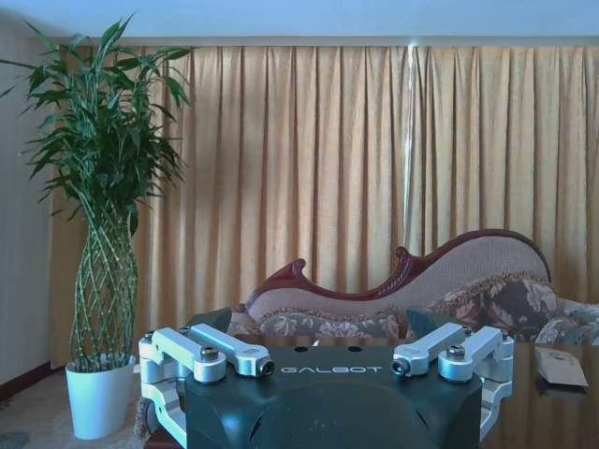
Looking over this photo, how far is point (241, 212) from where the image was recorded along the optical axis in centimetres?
262.0

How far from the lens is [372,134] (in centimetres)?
256.5

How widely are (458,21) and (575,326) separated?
5.908ft

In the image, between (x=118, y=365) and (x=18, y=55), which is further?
(x=18, y=55)

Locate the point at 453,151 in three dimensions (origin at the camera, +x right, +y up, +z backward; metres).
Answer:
(1.079, 0.556, -2.600)

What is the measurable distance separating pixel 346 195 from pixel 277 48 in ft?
3.801

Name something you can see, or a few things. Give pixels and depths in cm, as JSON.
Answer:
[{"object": "packet", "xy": [561, 368], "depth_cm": 62.4}]

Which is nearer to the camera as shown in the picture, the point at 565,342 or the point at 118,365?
the point at 565,342

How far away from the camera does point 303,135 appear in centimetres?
258.4

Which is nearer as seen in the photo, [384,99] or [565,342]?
[565,342]

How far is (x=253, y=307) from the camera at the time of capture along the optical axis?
198.7 cm

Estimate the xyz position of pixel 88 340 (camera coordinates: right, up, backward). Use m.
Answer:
(-1.108, -0.577, -1.907)

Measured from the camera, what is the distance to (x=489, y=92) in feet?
8.458

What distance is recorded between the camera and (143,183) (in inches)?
72.49

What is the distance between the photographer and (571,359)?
2.087 feet

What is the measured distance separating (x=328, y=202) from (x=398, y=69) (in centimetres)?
104.4

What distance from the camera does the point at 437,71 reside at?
2.579 metres

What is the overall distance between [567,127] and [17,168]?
12.108 ft
